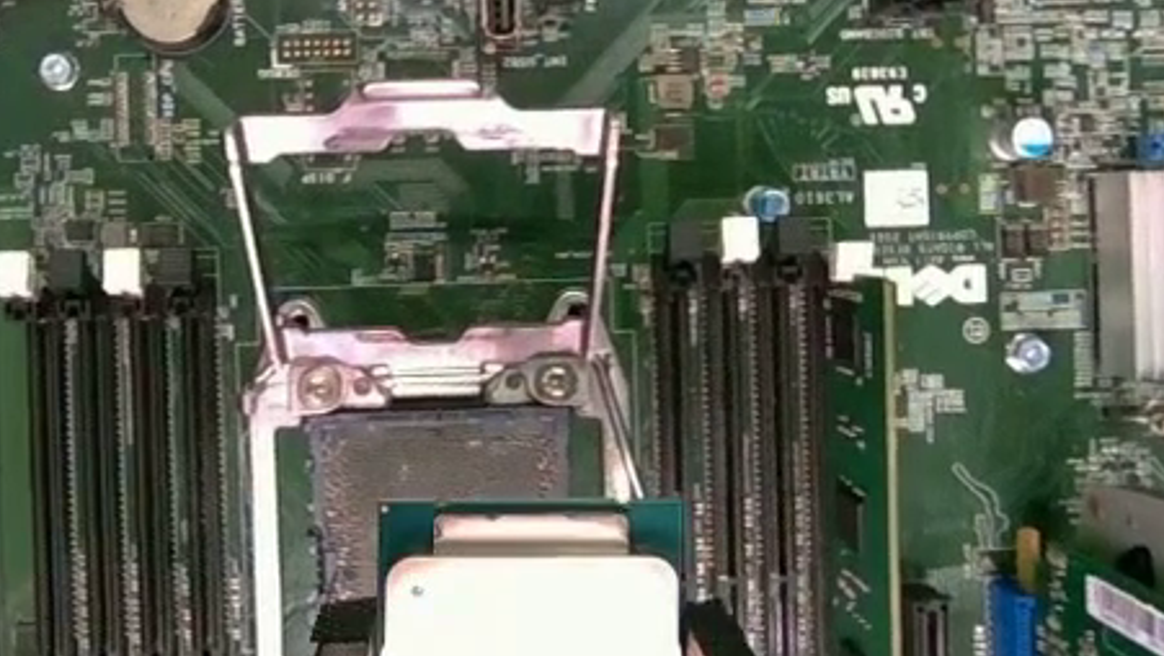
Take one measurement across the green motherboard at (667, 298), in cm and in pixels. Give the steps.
Real size ≈ 21.9 cm
Edges: (1, 298), (1105, 298)
Size in pixels = 1105 − 1 = 1104 px
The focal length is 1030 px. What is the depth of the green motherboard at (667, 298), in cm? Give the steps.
Distance = focal length × real size / size in pixels = 1030 × 21.9 / 1104 = 20.4 cm
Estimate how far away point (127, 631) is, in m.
0.203
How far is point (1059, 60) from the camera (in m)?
0.209
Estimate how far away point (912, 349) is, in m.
0.208
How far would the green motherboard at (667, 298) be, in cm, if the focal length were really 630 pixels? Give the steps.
Distance = focal length × real size / size in pixels = 630 × 21.9 / 1104 = 12.5 cm
